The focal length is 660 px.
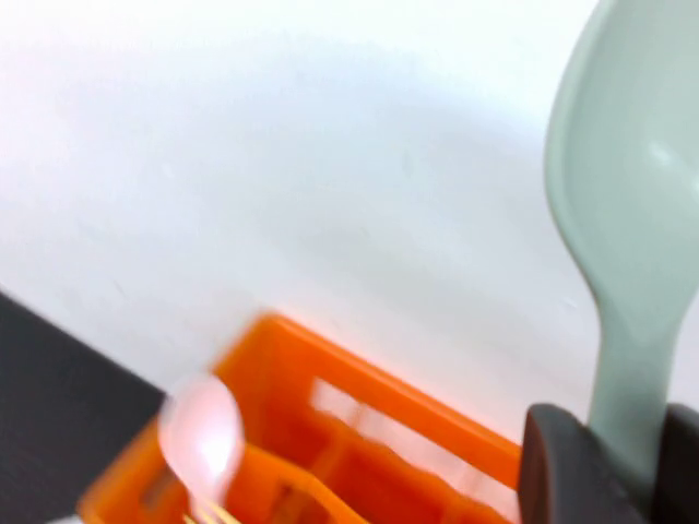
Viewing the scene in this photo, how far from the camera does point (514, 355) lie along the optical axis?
1.018 ft

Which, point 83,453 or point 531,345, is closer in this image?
point 531,345

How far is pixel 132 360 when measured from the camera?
46.7 cm

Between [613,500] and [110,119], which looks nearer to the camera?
[613,500]

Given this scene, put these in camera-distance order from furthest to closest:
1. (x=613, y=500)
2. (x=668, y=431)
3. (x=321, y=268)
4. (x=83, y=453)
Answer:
(x=83, y=453), (x=321, y=268), (x=668, y=431), (x=613, y=500)

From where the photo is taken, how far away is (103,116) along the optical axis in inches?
13.34

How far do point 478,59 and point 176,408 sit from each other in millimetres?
200

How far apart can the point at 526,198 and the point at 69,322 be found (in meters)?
0.350

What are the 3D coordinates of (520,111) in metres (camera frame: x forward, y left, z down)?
(0.242, -0.063, -0.060)

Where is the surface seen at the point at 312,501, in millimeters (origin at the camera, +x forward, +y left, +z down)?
(315, 16, 107)

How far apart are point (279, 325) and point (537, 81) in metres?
0.188

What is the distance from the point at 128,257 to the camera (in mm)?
401

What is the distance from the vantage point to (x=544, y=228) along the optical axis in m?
0.265

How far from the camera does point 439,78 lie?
248 millimetres

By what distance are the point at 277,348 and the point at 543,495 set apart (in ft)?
0.896

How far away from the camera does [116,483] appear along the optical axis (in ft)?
0.951

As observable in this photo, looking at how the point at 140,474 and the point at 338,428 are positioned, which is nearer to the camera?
the point at 140,474

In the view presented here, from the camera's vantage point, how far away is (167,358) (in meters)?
0.447

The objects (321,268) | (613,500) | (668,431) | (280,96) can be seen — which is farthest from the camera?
(321,268)

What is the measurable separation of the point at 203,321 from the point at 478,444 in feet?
0.585

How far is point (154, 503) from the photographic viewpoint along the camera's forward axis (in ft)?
1.012

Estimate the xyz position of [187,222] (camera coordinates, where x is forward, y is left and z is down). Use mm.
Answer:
(359, 87, -29)

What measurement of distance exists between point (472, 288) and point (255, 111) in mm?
125
